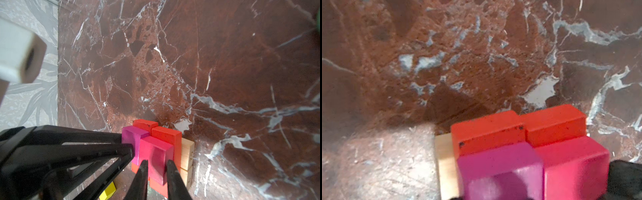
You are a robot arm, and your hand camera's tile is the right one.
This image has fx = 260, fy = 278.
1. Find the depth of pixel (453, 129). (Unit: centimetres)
11.0 cm.
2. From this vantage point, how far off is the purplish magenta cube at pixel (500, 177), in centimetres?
9.4 cm.
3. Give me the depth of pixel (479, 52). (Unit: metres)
0.123 m.
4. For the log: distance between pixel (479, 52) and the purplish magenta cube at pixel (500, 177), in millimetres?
55 mm.
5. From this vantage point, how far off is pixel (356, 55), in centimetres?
10.8 cm.
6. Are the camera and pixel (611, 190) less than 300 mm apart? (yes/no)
Yes.
